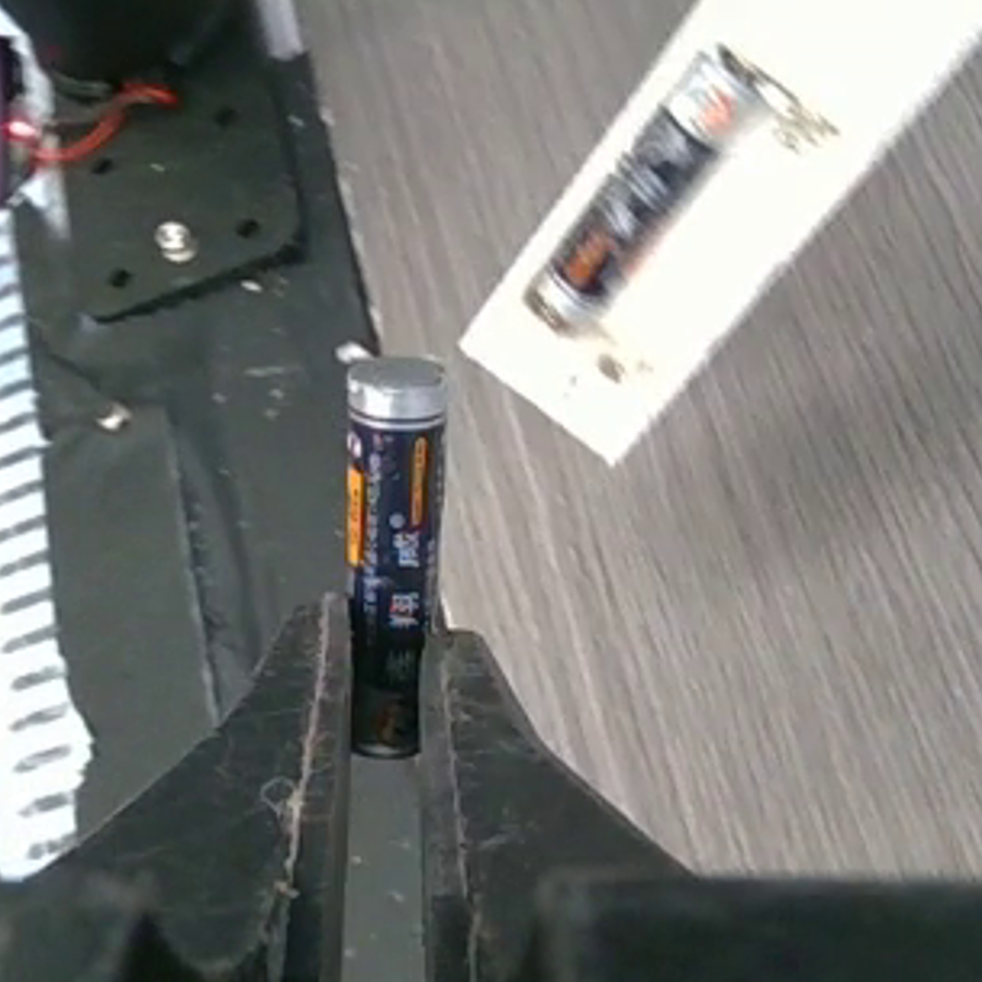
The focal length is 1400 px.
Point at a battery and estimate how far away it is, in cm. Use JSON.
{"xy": [716, 104], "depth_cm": 18.2}
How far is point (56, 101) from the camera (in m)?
0.422
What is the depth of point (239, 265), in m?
0.386
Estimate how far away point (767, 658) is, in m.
0.313
